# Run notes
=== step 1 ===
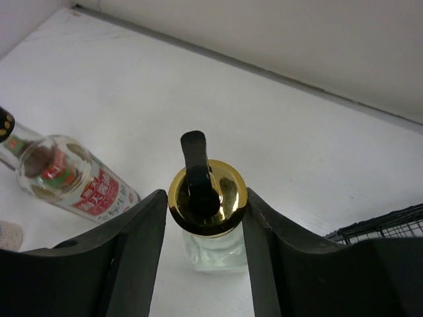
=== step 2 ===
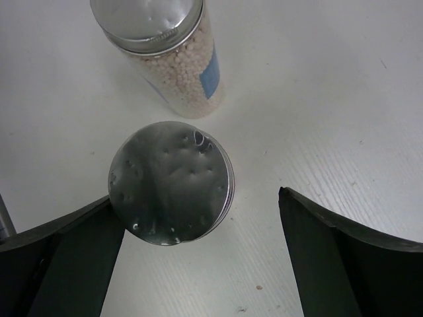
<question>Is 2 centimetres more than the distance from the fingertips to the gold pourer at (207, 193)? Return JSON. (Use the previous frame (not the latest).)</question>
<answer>{"result": false}</answer>
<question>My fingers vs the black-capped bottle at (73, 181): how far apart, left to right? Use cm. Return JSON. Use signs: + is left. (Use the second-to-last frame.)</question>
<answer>{"left_cm": 12.0}</answer>
